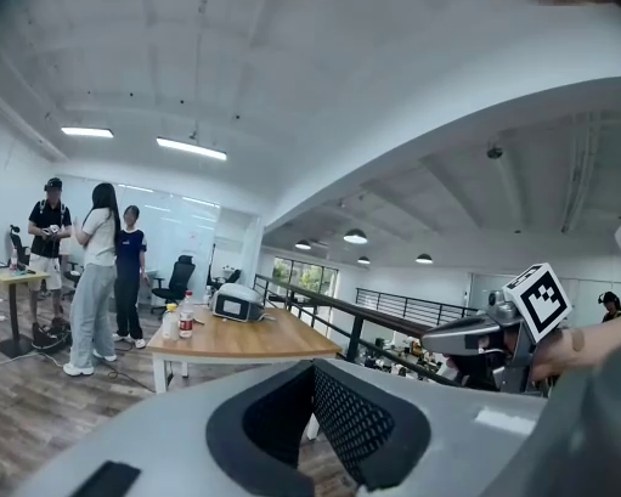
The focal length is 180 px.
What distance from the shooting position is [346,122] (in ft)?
6.325

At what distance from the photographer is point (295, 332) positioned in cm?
118.1

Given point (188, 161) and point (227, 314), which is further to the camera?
point (188, 161)

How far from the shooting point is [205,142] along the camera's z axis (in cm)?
354.4

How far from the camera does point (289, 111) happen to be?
277.9cm

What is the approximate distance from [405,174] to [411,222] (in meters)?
2.510

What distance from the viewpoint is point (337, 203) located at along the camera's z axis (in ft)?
17.445

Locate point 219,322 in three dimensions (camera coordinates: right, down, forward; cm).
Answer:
(-60.6, 48.1, 107.7)

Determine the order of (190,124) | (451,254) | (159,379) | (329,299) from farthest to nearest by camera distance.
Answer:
(451,254), (190,124), (329,299), (159,379)

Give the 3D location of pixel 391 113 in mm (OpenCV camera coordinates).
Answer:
(672, -1149, 1303)

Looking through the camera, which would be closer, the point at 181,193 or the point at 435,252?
the point at 181,193

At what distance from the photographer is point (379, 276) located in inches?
304.32

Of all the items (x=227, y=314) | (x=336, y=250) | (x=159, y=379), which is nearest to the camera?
(x=159, y=379)

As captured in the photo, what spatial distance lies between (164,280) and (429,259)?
6.930 metres

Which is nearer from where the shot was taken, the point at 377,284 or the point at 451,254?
the point at 451,254

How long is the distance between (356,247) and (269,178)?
5017 mm

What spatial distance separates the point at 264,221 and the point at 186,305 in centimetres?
371.1

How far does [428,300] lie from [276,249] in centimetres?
600.4

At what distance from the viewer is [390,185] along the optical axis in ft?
13.447

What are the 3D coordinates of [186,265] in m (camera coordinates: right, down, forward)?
(-2.502, 0.301, 3.288)

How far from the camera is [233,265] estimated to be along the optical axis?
6.233 metres

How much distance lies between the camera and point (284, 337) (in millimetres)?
1057

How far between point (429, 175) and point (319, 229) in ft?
15.353
